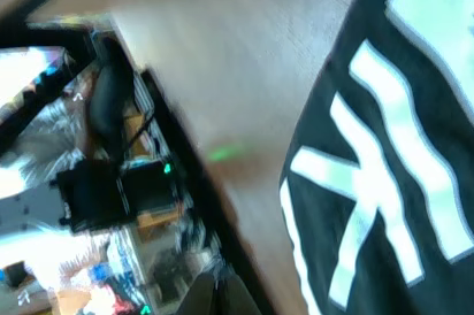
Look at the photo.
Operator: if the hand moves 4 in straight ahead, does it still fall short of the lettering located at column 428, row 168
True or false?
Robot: false
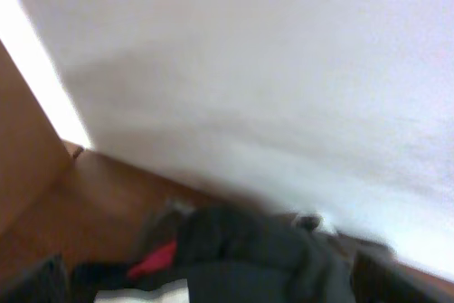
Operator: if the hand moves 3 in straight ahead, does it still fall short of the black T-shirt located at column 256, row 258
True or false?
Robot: true
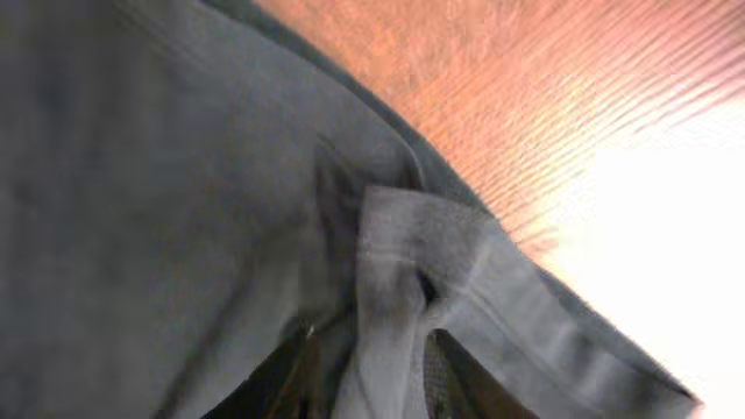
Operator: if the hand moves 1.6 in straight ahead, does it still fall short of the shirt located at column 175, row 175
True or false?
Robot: true
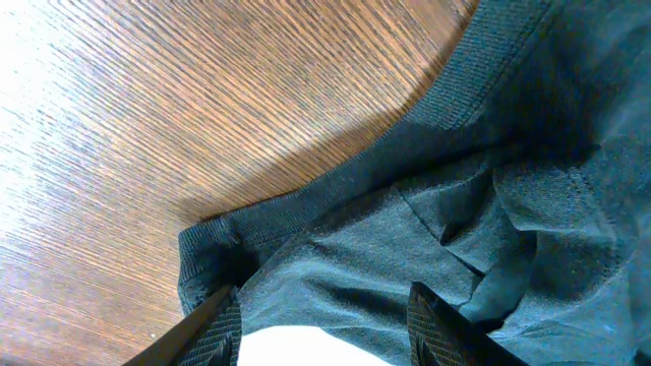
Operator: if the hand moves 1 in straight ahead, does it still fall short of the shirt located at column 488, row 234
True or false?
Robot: true
